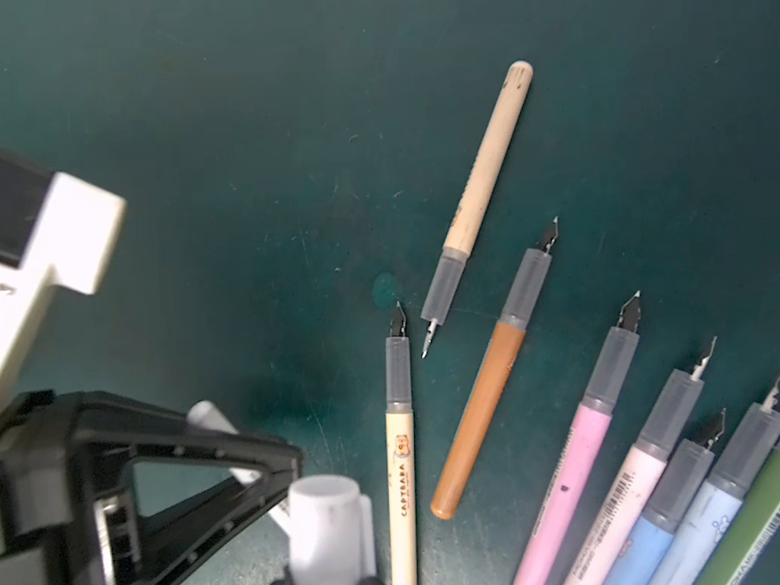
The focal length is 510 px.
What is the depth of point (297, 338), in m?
0.253
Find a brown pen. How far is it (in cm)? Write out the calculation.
Pixel: (510, 327)
Edge pixels: (437, 516), (553, 221)
Span in pixels = sqrt((553 - 437)^2 + (516 - 221)^2) = 317 px
Actual span: about 12.4 cm
Depth = focal length * actual span / span in pixels = 510 * 12.4 / 317 = 19.9 cm
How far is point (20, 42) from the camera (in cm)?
35.0
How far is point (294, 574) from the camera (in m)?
0.086
